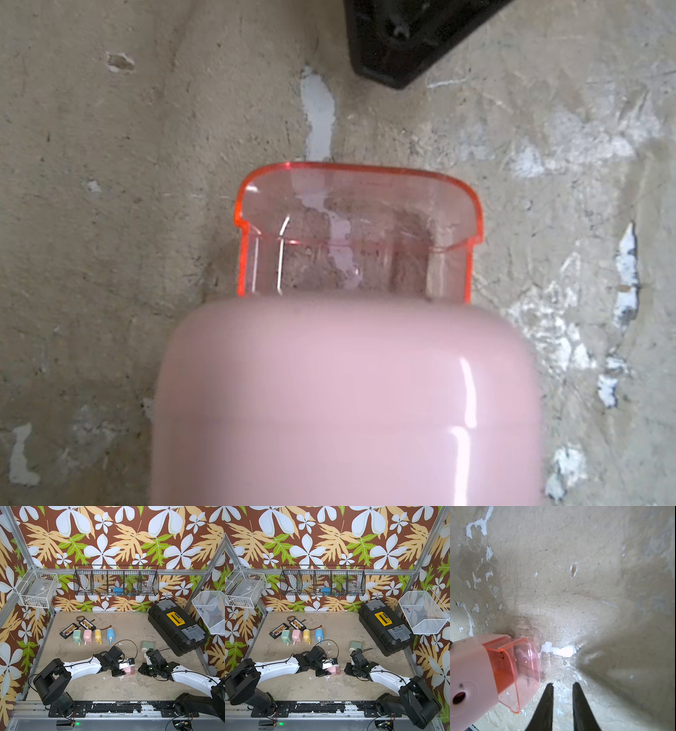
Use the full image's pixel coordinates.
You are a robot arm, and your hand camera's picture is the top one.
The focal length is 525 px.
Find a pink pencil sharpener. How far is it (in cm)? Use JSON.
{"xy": [342, 492], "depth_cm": 6.2}
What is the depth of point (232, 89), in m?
0.16
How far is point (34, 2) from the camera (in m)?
0.17
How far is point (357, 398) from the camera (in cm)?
6.4
